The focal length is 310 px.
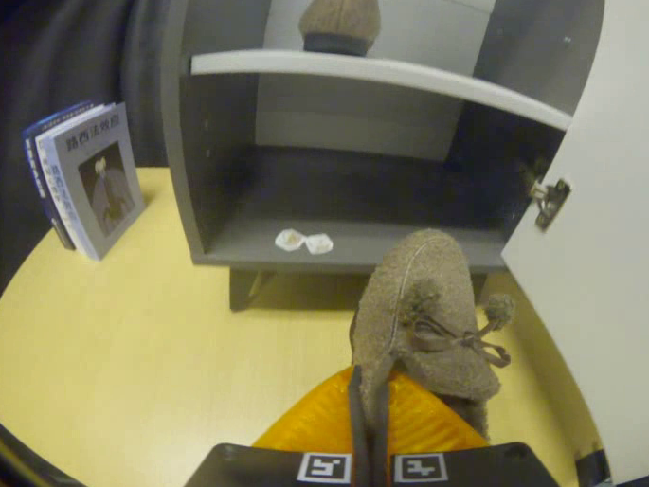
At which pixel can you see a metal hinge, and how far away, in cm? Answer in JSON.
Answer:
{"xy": [549, 202], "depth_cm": 23.9}

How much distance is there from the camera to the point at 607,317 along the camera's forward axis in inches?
6.41

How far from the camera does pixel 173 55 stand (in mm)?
153

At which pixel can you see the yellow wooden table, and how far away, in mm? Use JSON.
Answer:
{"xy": [140, 354], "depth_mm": 310}

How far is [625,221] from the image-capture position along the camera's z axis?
152mm

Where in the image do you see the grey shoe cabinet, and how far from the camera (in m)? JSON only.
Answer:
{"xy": [207, 137], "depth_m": 0.257}

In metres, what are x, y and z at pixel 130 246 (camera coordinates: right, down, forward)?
(-0.325, 0.003, 0.443)

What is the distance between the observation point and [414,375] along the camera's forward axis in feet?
0.41

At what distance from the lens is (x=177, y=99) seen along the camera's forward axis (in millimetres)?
180

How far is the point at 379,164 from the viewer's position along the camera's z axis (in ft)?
1.54

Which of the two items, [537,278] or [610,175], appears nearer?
[610,175]

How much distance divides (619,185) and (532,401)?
31.6cm

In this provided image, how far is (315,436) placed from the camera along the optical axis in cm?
8.5

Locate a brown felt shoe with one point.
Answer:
[424,315]

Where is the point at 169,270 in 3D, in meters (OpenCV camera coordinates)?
(-0.230, 0.042, 0.415)

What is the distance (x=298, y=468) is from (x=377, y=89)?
1.681ft

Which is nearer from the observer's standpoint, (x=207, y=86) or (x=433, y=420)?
(x=433, y=420)

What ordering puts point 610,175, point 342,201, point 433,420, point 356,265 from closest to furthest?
point 433,420 < point 610,175 < point 356,265 < point 342,201

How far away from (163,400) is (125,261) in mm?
255

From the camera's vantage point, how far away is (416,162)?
0.49 meters

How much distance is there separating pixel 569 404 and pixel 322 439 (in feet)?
1.37
